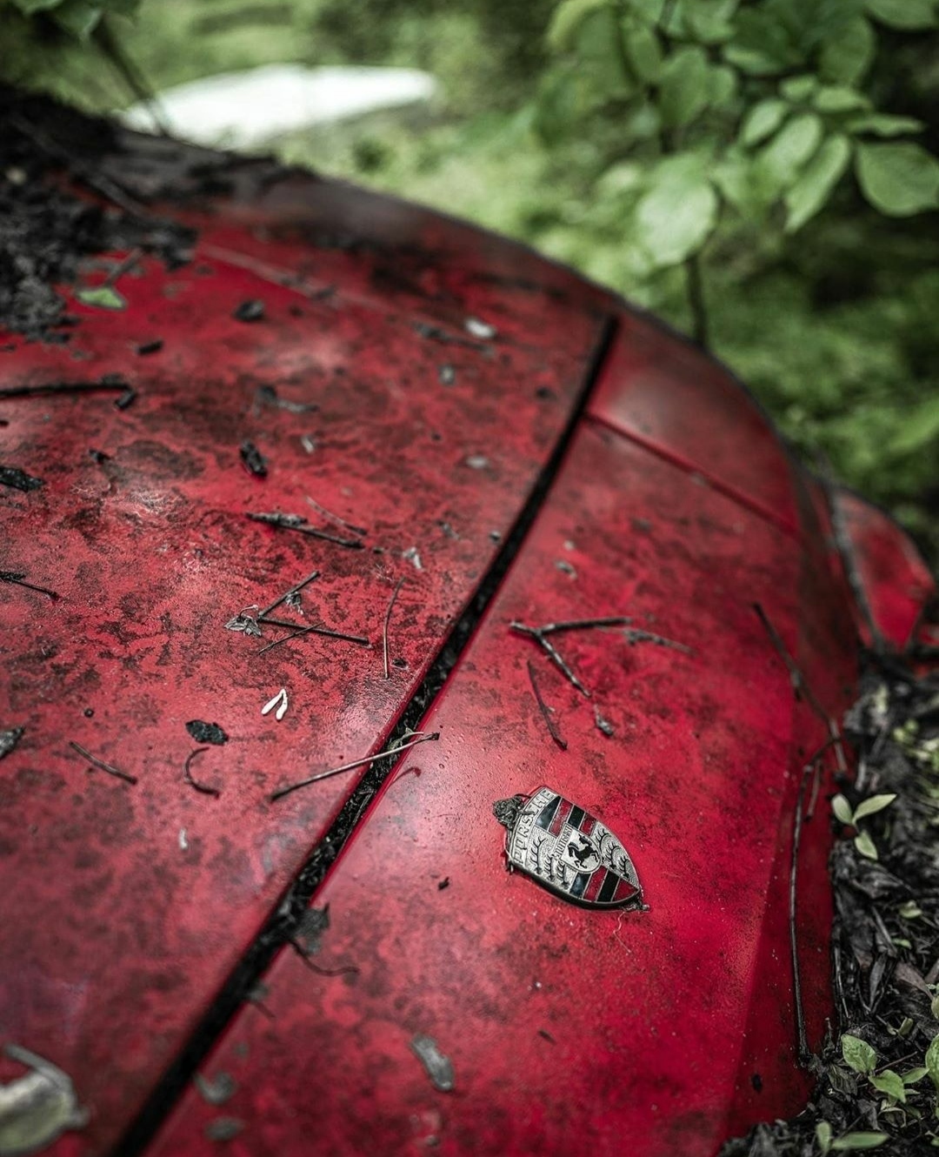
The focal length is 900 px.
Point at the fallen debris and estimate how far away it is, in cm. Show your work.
Position in the image: (356, 764)
Opposite edges: (270, 796), (438, 732)
Size in the image = √((438 - 270)² + (796 - 732)²) = 180 px
Actual size ≈ 7.3 cm
Distance from the camera = focal length × actual size / size in the image = 900 × 7.3 / 180 = 36.5 cm
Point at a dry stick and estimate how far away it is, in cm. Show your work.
Position in the image: (791, 924)
Opposite edges: (801, 1062), (802, 768)
Size in the image = √((802 - 801)² + (1062 - 768)²) = 294 px
Actual size ≈ 11.9 cm
Distance from the camera = focal length × actual size / size in the image = 900 × 11.9 / 294 = 36.4 cm
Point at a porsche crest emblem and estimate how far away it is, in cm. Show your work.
Position in the image: (567, 851)
Opposite edges: (498, 801), (641, 901)
Size in the image = √((641 - 498)² + (901 - 801)²) = 174 px
Actual size ≈ 6.8 cm
Distance from the camera = focal length × actual size / size in the image = 900 × 6.8 / 174 = 35.2 cm
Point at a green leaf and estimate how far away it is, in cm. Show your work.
Position in the image: (676, 210)
Opposite edges: (662, 266), (689, 155)
Size in the image = √((689 - 662)² + (266 - 155)²) = 114 px
Actual size ≈ 7.3 cm
Distance from the camera = focal length × actual size / size in the image = 900 × 7.3 / 114 = 57.6 cm
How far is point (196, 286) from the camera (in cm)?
53.1
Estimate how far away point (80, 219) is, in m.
0.563
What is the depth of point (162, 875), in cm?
31.2
